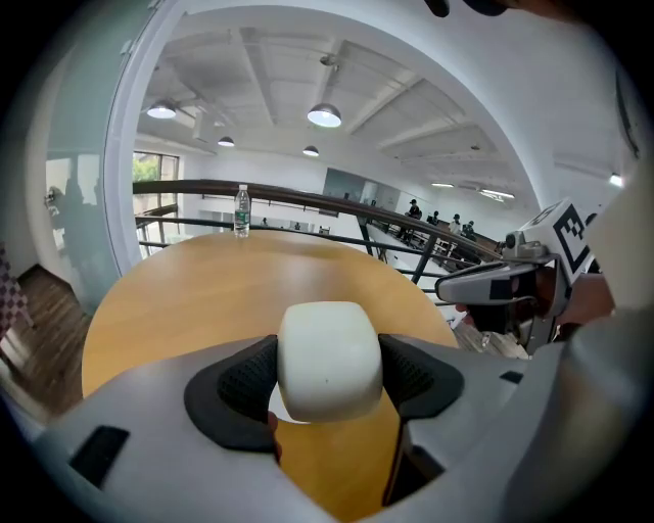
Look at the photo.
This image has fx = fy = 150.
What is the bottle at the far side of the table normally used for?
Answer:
Holding drinks
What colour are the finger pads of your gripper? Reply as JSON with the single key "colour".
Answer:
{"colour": "black"}
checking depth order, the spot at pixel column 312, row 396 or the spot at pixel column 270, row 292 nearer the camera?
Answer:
the spot at pixel column 312, row 396
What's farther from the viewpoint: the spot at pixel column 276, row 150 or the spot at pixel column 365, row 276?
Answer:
the spot at pixel column 276, row 150
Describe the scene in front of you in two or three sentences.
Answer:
My gripper is holding a rounded, whitish object above a round wooden-topped table, and a clear plastic bottle stands near the table's far edge. A second gripper-like device with a black-and-white marker is on the right. Beyond a railing there is a large white room with hanging lamps and a few people in the distance.
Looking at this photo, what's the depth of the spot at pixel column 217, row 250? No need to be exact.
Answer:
around 19 inches
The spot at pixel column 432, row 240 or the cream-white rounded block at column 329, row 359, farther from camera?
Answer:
the spot at pixel column 432, row 240
